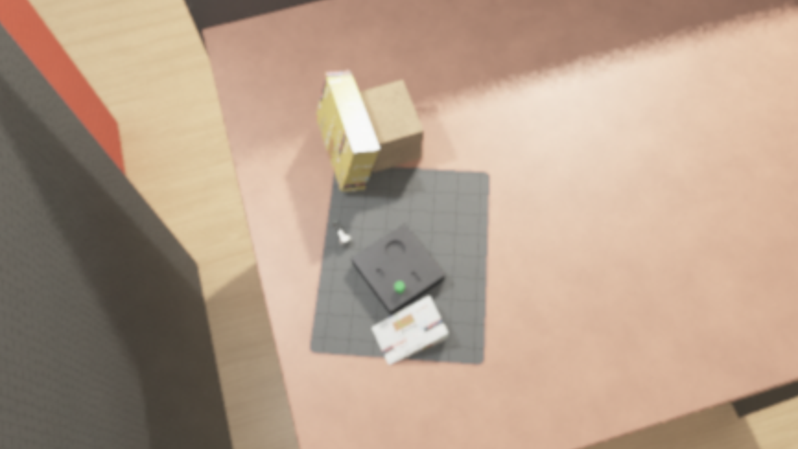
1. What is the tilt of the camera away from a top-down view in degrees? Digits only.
27
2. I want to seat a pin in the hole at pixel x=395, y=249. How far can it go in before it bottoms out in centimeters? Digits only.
0.5
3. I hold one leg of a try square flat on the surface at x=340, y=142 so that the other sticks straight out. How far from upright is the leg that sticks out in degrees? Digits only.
71
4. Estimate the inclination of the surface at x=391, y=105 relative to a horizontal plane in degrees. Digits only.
0
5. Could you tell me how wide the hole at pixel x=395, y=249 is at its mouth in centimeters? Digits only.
3.1
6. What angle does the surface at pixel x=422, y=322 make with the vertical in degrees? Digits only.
73
